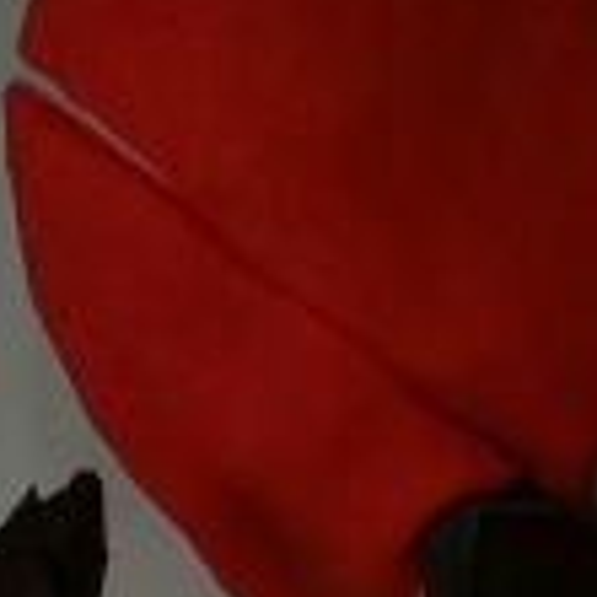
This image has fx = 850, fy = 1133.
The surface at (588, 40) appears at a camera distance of 10.8cm.
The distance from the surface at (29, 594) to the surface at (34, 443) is 11.7cm.
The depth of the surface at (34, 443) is 20.9cm.
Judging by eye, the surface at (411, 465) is 12.8cm from the camera.
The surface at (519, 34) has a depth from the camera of 11.0cm.
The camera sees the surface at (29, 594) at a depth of 9.7cm.
